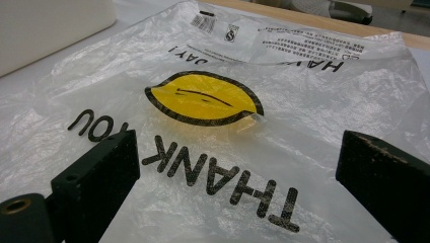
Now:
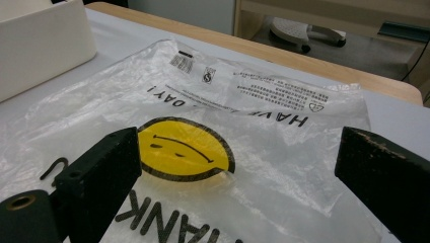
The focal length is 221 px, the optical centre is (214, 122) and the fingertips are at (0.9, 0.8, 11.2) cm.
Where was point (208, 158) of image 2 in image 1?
[234, 106]
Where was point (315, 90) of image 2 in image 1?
[349, 40]
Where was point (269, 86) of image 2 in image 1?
[297, 38]
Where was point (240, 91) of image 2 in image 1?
[266, 46]
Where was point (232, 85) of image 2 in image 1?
[257, 41]
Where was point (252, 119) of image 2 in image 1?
[280, 68]
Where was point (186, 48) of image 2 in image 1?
[207, 7]
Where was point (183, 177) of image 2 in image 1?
[210, 121]
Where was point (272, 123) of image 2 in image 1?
[303, 70]
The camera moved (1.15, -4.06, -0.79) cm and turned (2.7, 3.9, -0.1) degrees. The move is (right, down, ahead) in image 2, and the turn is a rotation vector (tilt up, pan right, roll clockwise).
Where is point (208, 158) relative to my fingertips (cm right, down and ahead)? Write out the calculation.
In image 1: (234, 106)
Lens distortion: small
Corrected for the turn = (234, 106) rotated by (-2.7, -3.9, 0.1) degrees = (219, 117)
Parallax in y = 117 - 158 = -41 px
Pixels from centre = 117 - 122 = -5 px
Depth = (focal length · move down - pixels from centre · move ahead) / parallax = (221 · (-4.06) - (-5) · (-0.79)) / (-41) = (-897.26 - 3.95) / (-41) = -901.21 / (-41) = 22.0 cm
Right of the camera = (x - centre x) · depth / focal length = (208 - 214) · 22.0 / 221 = -0.6 cm
Down from the camera = (y - centre y) · depth / focal length = (158 - 122) · 22.0 / 221 = 3.6 cm
Offset = (right, down, depth) - fingertips = (-0.6, 3.6, 22.0) - (0.9, 0.8, 11.2) = (-1.5, 2.8, 10.8) cm
Would closing now pinch that exact spot? no
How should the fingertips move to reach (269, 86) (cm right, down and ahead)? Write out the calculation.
In image 1: (297, 38)
Lens distortion: small
Corrected for the turn = (297, 38) rotated by (-2.7, -3.9, 0.1) degrees = (279, 52)
Parallax in y = 52 - 86 = -34 px
Pixels from centre = 52 - 122 = -70 px
Depth = (focal length · move down - pixels from centre · move ahead) / parallax = (221 · (-4.06) - (-70) · (-0.79)) / (-34) = (-897.26 - 55.3) / (-34) = -952.56 / (-34) = 28.0 cm
Right of the camera = (x - centre x) · depth / focal length = (269 - 214) · 28.0 / 221 = 7.0 cm
Down from the camera = (y - centre y) · depth / focal length = (86 - 122) · 28.0 / 221 = -4.6 cm
Offset = (right, down, depth) - fingertips = (7.0, -4.6, 28.0) - (0.9, 0.8, 11.2) = (6.1, -5.4, 16.8) cm
Would closing now pinch that exact spot? no
